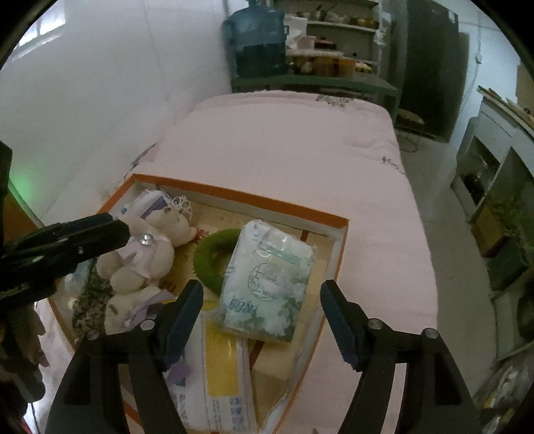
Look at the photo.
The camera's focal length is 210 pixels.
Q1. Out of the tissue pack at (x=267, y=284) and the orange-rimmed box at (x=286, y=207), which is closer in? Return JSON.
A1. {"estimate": "tissue pack"}

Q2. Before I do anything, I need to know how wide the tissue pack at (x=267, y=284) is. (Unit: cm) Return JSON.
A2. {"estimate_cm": 5.6}

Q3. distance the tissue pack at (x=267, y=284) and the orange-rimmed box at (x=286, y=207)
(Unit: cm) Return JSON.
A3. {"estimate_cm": 8.3}

